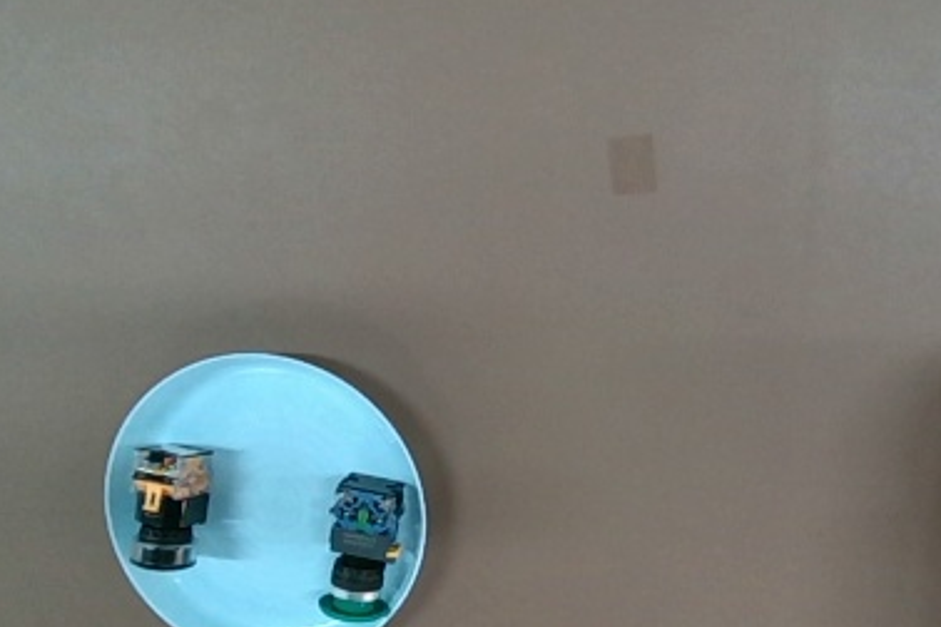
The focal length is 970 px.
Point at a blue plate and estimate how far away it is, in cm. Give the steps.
Position in the image: (287, 426)
Endpoints: (160, 615), (371, 404)
Span in the image = √((371 − 160)² + (615 − 404)²) = 298 px
Actual span ≈ 17.8 cm
Distance from the camera = focal length × actual span ÷ span in the image = 970 × 17.8 ÷ 298 = 57.9 cm
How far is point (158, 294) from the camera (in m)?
0.534
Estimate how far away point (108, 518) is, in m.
0.536
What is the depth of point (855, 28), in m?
0.483
